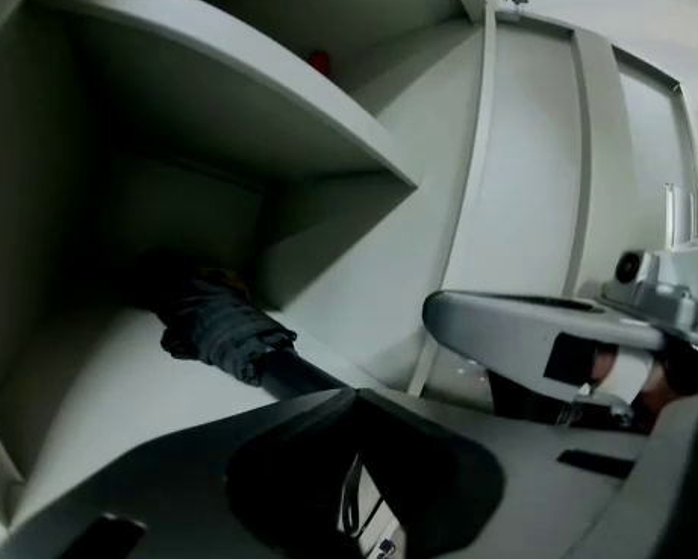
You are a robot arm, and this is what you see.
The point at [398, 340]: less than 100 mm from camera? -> no
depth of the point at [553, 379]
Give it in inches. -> 2.6 in
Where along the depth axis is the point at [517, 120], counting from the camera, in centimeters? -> 14.7 cm
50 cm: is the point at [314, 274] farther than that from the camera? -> no
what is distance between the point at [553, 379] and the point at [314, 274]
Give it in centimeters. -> 27.3 cm
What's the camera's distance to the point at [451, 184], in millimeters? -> 182 mm
